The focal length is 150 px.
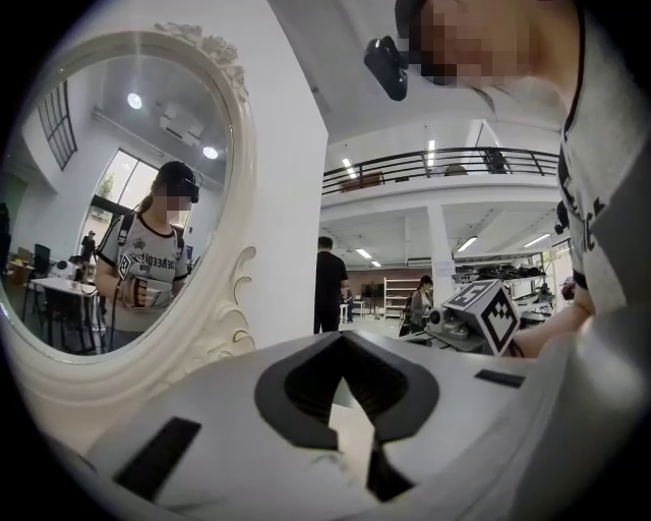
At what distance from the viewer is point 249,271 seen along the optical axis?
0.964 ft

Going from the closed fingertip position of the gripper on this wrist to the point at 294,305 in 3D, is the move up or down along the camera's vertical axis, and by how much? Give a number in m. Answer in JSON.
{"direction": "down", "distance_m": 0.096}

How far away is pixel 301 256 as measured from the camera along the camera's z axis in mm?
532

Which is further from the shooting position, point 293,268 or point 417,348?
point 293,268

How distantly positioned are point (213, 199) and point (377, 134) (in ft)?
15.255

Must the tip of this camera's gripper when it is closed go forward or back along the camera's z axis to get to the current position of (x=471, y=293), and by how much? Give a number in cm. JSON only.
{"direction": "forward", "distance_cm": 4.2}

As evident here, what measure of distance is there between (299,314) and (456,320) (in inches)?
17.75

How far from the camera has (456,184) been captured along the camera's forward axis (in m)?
1.856

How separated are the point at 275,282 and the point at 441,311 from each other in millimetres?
376

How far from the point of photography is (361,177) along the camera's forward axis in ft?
9.251

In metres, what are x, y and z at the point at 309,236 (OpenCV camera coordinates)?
(-0.096, -0.089, 0.590)

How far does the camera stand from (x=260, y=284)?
34.8cm

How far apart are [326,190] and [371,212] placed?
4.526 feet

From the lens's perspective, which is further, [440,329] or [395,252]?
[395,252]

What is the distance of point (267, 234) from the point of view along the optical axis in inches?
14.86

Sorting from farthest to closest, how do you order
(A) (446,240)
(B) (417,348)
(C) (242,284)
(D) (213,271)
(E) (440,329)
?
1. (A) (446,240)
2. (C) (242,284)
3. (D) (213,271)
4. (E) (440,329)
5. (B) (417,348)

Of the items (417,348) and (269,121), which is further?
(269,121)

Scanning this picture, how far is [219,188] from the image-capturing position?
255 mm

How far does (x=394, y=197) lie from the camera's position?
2.331m

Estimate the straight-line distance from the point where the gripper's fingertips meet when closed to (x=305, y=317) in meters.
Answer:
0.464

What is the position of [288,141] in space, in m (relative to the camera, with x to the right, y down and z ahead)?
(-0.161, -0.413, 0.450)

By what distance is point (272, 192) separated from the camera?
1.285 ft

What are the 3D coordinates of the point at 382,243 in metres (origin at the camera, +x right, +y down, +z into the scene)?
(1.348, -0.434, 4.129)

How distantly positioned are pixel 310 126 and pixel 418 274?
491.7 cm

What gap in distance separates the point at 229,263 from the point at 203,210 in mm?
117

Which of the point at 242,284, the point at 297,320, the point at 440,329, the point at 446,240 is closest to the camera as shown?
the point at 440,329

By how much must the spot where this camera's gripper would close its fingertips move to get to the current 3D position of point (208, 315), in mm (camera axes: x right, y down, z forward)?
(-216, 40, 92)
